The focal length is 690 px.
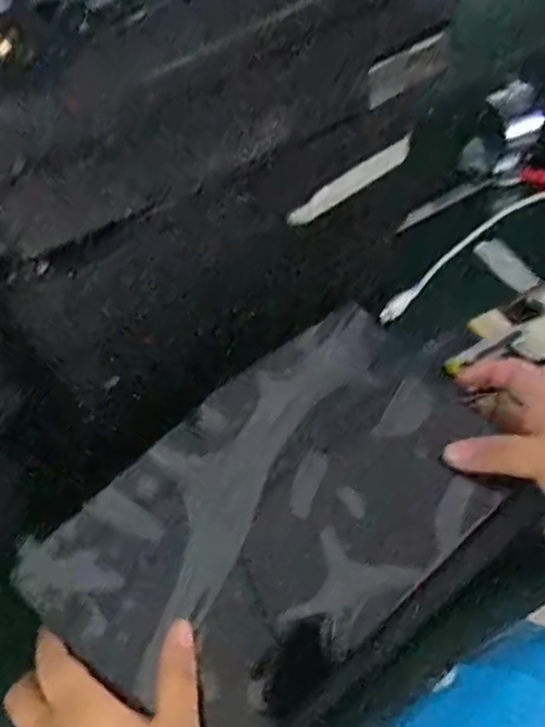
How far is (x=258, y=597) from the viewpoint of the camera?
338 mm

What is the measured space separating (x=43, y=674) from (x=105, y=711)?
0.039 metres

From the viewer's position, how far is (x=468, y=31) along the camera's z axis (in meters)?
0.847

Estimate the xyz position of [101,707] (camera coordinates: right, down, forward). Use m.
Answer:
(-0.080, 0.160, 0.292)

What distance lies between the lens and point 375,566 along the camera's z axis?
1.141ft

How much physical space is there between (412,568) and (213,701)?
0.123 meters

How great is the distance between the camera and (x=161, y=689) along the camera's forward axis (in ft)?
0.995

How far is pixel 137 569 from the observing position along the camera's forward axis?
34.4 cm

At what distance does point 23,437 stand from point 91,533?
59mm

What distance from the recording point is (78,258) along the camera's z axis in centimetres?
35.1

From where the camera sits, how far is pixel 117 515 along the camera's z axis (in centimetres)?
35.8

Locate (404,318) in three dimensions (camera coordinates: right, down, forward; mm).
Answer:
(90, -21, 501)

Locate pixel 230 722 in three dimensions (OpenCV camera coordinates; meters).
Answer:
(-0.021, 0.175, 0.304)

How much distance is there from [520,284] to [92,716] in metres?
0.406

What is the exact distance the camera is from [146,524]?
13.93 inches

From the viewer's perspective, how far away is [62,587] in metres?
0.340
